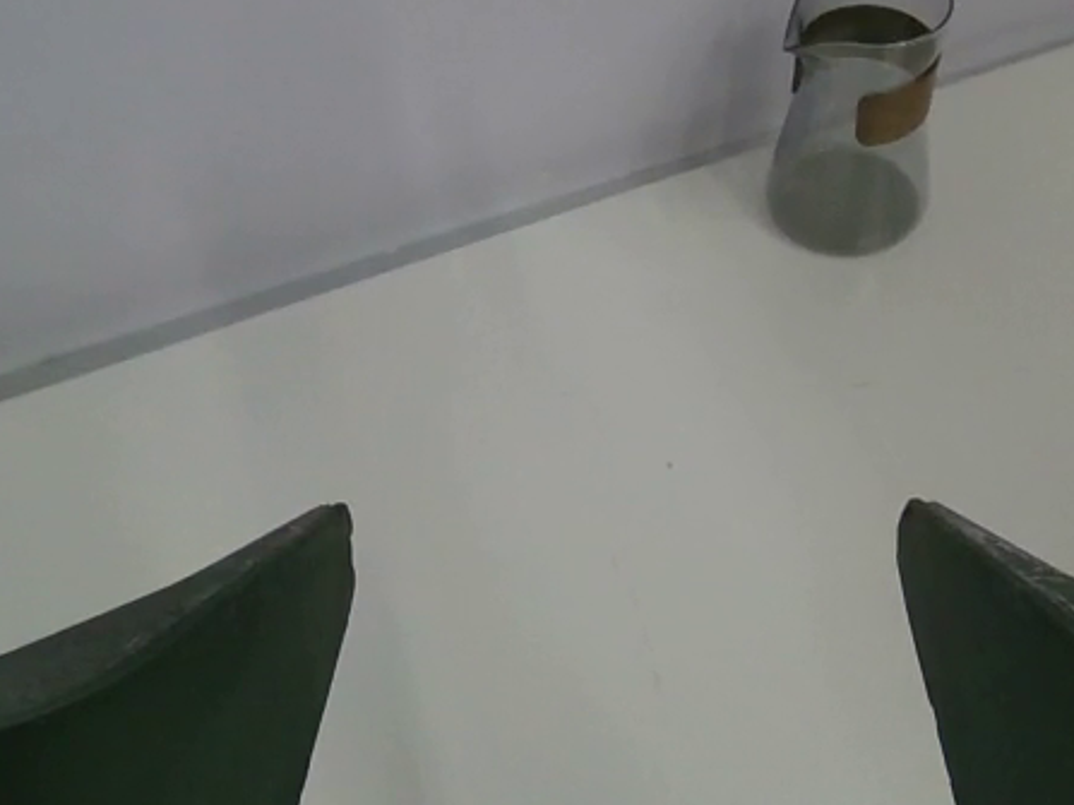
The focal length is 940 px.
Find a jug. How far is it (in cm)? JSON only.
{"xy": [870, 13], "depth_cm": 46.3}
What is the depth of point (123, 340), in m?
0.534
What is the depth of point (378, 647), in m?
0.414
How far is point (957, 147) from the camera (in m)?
0.554
